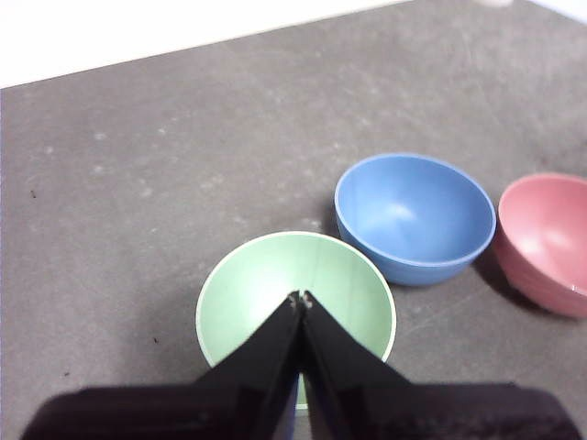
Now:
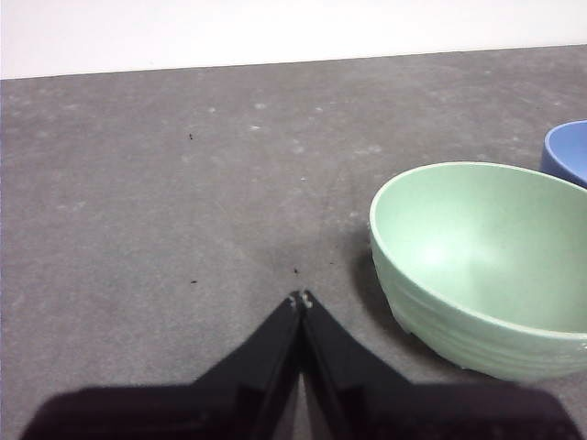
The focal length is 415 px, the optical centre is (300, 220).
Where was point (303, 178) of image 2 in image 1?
[154, 229]
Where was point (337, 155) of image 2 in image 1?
[184, 193]
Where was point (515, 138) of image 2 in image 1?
[336, 144]
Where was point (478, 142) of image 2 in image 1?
[306, 154]
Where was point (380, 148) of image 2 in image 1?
[222, 179]
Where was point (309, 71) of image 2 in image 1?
[147, 73]
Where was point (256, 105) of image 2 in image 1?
[96, 136]
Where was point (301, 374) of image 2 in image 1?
on the gripper
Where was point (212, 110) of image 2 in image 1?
[49, 150]
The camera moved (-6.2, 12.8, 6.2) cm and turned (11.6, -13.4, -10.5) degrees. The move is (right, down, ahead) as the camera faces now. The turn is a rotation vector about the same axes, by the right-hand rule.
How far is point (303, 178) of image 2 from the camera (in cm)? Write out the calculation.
In image 1: (154, 229)
Lens distortion: small
Without the rotation = (154, 229) rotated by (-11.6, 13.4, 10.5) degrees = (248, 294)
Disparity in y = 294 − 178 = 116 px
Pixels from centre = 294 − 220 = 74 px
Depth = (focal length × move down − pixels from centre × move ahead) ÷ disparity = (415 × 12.8 − 74 × 6.2) ÷ 116 = (5312 − 458.8) ÷ 116 = 4853.2 ÷ 116 = 41.8 cm
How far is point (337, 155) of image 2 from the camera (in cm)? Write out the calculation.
In image 1: (184, 193)
Lens distortion: small
Without the rotation = (184, 193) rotated by (-11.6, 13.4, 10.5) degrees = (282, 265)
Disparity in y = 265 − 155 = 110 px
Pixels from centre = 265 − 220 = 45 px
Depth = (focal length × move down − pixels from centre × move ahead) ÷ disparity = (415 × 12.8 − 45 × 6.2) ÷ 110 = (5312 − 279) ÷ 110 = 5033 ÷ 110 = 45.8 cm
